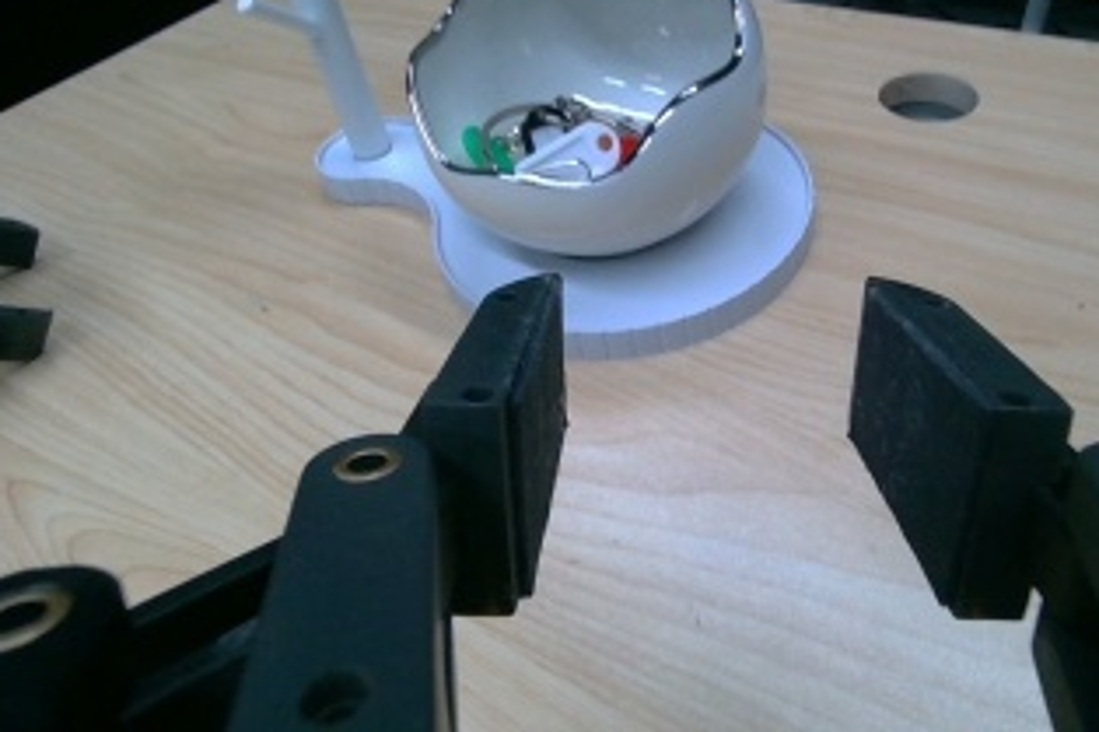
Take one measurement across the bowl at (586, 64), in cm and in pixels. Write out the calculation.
True size ≈ 12.6 cm
Edges: (431, 169), (754, 16)
Size in pixels = √((754 - 431)² + (169 - 16)²) = 357 px
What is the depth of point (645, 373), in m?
0.283
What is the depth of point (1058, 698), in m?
0.067
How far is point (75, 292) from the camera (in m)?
0.358
